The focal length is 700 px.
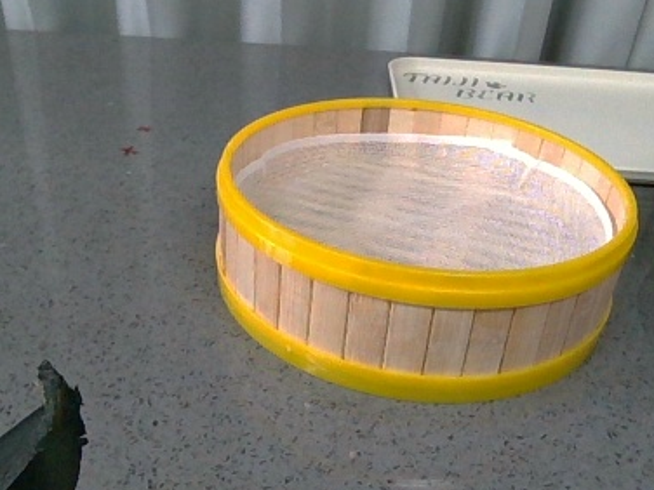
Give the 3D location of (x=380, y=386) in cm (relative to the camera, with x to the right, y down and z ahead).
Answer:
(2.3, 6.3, 30.6)

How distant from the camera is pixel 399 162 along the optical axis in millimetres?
464

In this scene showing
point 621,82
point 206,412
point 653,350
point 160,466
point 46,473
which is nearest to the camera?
point 46,473

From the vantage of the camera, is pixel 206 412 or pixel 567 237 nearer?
pixel 206 412

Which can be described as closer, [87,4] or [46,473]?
[46,473]

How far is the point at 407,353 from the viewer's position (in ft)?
0.973

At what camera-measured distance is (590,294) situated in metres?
0.312

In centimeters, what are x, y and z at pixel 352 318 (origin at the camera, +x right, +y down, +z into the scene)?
(1.1, 3.2, 29.6)

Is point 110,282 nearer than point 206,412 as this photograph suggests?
No

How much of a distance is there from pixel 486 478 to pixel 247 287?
0.137 meters

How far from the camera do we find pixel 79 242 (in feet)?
1.346

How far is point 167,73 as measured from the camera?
2.329ft

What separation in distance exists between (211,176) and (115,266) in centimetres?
13.1

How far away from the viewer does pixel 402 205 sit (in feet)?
1.371

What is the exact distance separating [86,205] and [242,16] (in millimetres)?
440

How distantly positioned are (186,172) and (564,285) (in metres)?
0.297

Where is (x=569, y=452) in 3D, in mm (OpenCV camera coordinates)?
(101, 87, 289)

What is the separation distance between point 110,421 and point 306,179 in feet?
0.661

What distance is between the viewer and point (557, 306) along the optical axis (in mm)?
299

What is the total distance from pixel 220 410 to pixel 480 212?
202 millimetres

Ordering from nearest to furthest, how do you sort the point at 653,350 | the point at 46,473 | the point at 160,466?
the point at 46,473 < the point at 160,466 < the point at 653,350

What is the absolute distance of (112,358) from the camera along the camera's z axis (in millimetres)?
320

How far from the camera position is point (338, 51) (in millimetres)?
817
